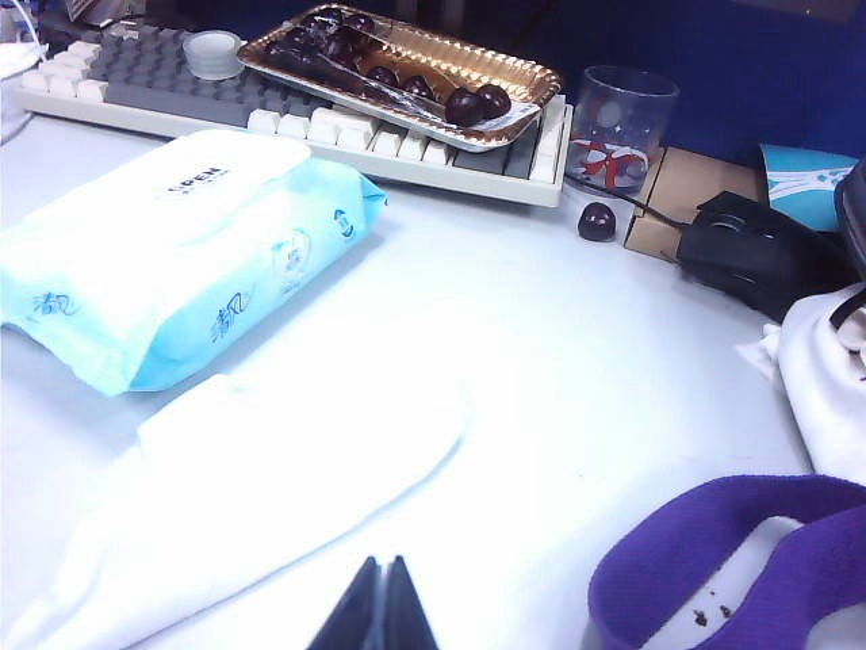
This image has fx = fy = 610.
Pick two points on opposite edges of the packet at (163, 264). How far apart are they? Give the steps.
True size ≈ 19.1 cm
Opposite edges: (33, 338), (341, 165)
Size in the image = √((341 - 33)² + (338 - 165)²) = 353 px
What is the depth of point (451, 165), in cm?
46.0
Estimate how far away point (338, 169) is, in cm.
38.1
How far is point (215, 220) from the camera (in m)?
0.301
